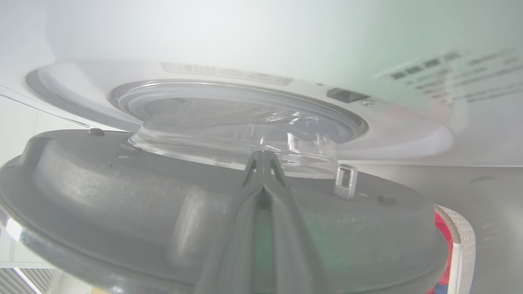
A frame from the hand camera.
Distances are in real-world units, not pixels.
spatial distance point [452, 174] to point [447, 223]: 0.186 meters
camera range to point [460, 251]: 0.307 meters
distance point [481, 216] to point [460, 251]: 0.162 meters
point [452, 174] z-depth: 0.450 meters
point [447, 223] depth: 0.329 meters
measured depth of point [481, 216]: 0.392 meters
